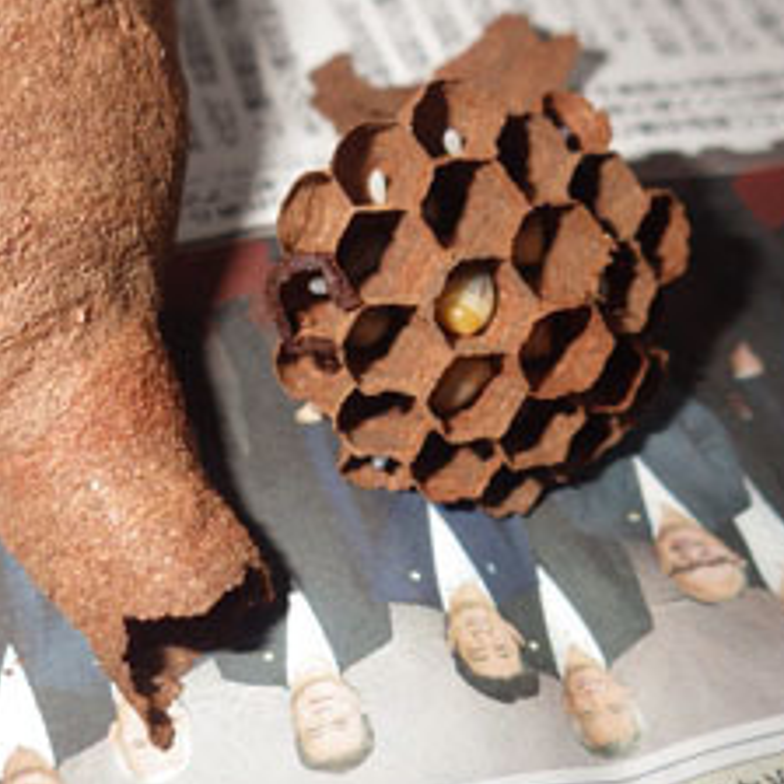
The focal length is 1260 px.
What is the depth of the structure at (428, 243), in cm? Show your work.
Edges: (462, 81), (462, 508)
Real span ≈ 4.1 cm
Apparent span = 508 - 81 = 427 px
Depth = focal length * real span / apparent span = 1260 * 4.1 / 427 = 12.1 cm
